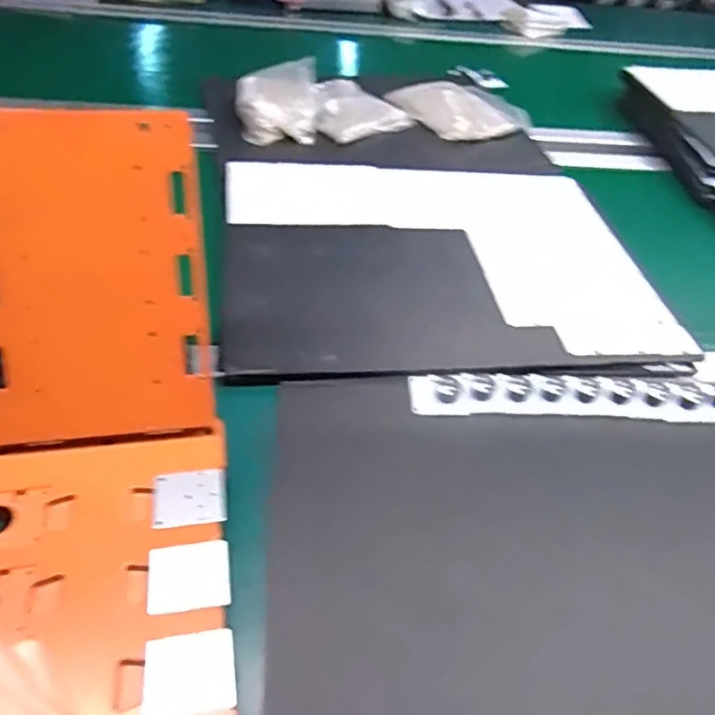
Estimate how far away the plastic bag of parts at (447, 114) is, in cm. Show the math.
Endpoints: (384, 95), (523, 129)
Physical size ≈ 23.1 cm
Apparent size = √((523 − 384)² + (129 − 95)²) = 143 px
Focal length ≈ 620 px
Depth = focal length × physical size ÷ apparent size = 620 × 23.1 ÷ 143 = 100.2 cm
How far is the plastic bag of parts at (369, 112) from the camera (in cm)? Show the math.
Endpoints: (315, 122), (414, 123)
Physical size ≈ 15.4 cm
Apparent size = √((414 − 315)² + (123 − 122)²) = 99 px
Depth = focal length × physical size ÷ apparent size = 620 × 15.4 ÷ 99 = 96.4 cm
